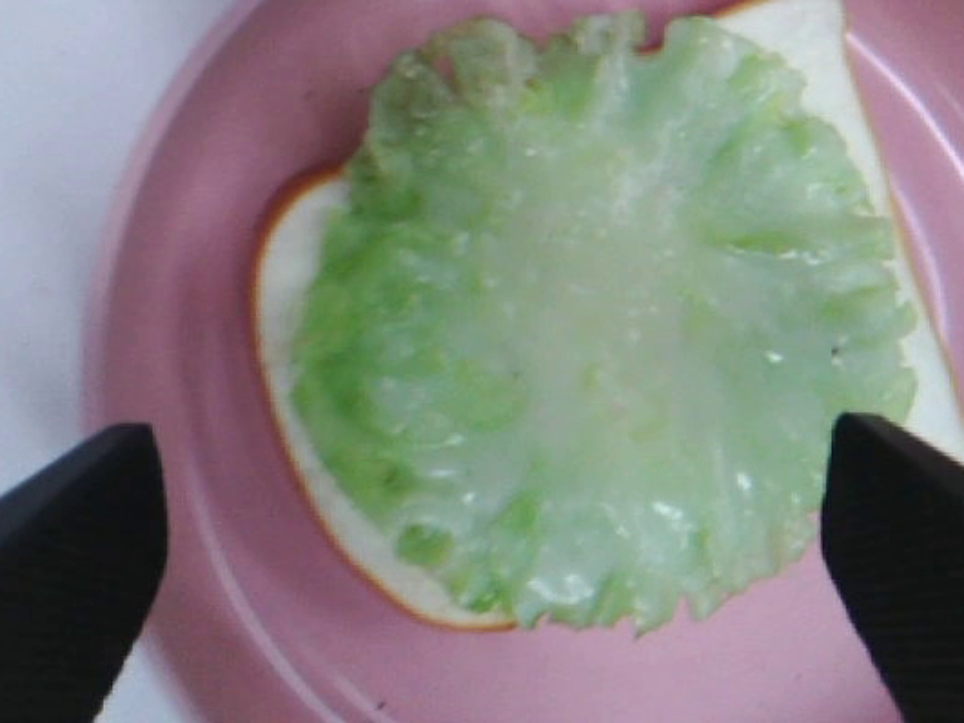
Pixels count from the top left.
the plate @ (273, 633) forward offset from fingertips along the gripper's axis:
3.3 cm
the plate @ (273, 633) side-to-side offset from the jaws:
Left 4.1 cm
